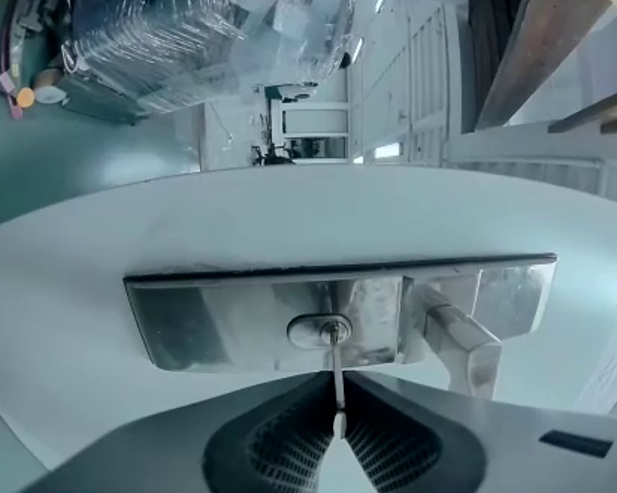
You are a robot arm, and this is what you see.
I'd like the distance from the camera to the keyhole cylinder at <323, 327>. Roughly 13.9 cm from the viewpoint.
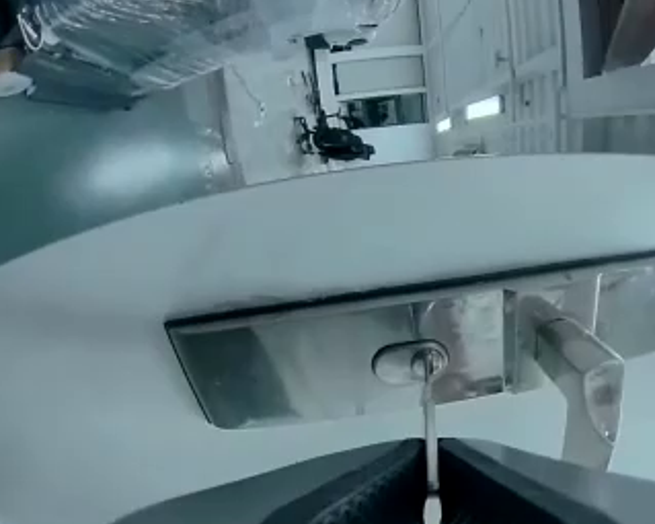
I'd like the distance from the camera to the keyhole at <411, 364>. Roughly 14.8 cm from the viewpoint.
